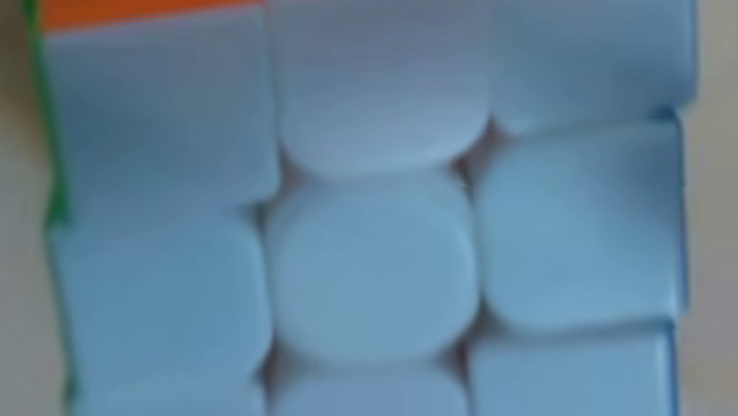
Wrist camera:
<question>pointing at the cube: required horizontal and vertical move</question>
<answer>Right 0.000 metres, then up 0.015 metres.</answer>
